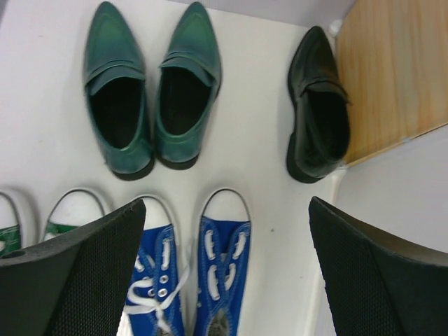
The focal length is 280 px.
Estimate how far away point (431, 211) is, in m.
0.294
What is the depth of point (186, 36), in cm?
44.3
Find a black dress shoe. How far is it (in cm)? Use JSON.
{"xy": [319, 139], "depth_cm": 40.3}
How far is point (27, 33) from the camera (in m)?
0.463
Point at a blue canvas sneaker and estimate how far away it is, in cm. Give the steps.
Location: (225, 229)
Endpoints: (198, 262), (247, 264)
Size in pixels = √((247 − 198)² + (264 − 262)²) = 49 px
Real size ≈ 7.1 cm
Depth = focal length × real size ÷ size in pixels = 280 × 7.1 ÷ 49 = 40.6 cm
